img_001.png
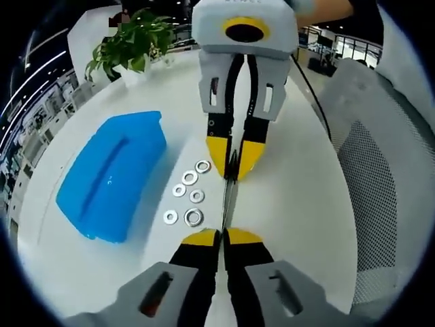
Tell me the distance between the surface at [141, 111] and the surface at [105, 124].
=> 12.5 cm
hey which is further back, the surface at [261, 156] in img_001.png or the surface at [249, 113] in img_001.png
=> the surface at [261, 156] in img_001.png
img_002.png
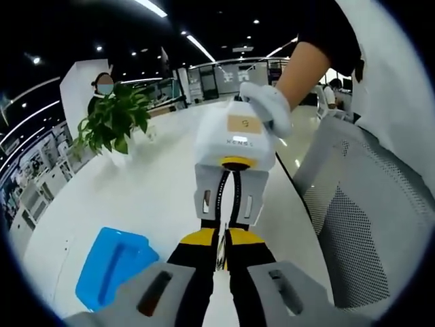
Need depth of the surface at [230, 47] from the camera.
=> 396.7 cm
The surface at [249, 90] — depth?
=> 10.8 cm
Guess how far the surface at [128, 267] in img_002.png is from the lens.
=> 16.2 cm
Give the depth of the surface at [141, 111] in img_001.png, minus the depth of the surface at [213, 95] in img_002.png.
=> -497.3 cm
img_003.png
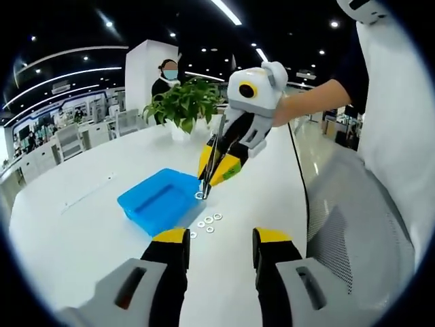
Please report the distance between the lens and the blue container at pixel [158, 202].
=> 31.7 cm
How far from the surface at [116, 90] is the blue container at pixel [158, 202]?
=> 615.6 cm
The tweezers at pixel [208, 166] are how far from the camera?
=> 19.0 cm
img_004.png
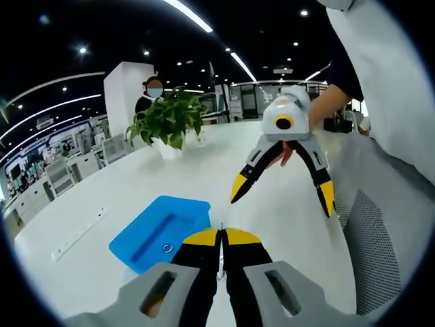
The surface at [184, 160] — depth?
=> 65.0 cm
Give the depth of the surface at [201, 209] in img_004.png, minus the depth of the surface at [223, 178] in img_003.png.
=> 7.0 cm
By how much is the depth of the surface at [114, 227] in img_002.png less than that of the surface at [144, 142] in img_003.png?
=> 51.8 cm
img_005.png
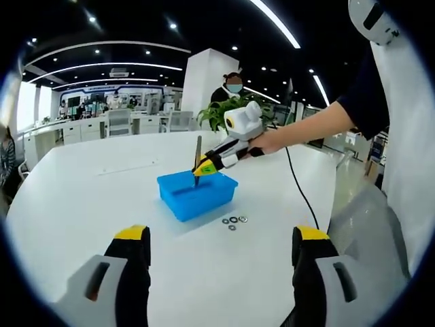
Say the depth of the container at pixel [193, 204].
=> 26.7 cm
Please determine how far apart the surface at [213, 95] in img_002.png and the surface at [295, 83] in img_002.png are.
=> 569.8 cm
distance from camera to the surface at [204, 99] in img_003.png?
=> 64.9 cm
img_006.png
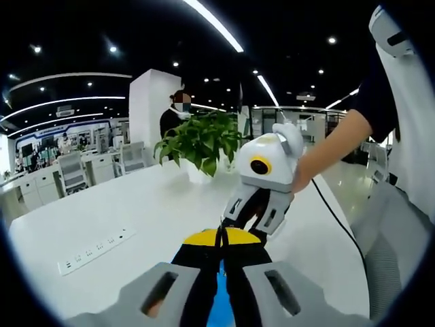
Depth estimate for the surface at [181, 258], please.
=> 6.3 cm
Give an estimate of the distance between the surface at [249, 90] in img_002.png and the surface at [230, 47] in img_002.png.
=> 571.6 cm
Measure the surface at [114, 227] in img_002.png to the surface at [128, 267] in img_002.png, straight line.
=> 12.5 cm
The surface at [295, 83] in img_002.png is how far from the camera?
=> 19.6 cm
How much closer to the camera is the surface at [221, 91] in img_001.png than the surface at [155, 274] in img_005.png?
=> 3.0 cm
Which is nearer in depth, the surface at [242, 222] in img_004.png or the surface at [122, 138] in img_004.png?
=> the surface at [242, 222] in img_004.png
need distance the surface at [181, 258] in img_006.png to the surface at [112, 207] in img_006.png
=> 55.3 cm
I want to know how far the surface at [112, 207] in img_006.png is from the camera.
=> 42.8 cm
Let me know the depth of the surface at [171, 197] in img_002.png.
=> 31.6 cm
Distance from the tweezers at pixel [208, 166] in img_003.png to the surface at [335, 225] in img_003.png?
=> 27.9 cm
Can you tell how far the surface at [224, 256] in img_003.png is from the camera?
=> 20.2 cm
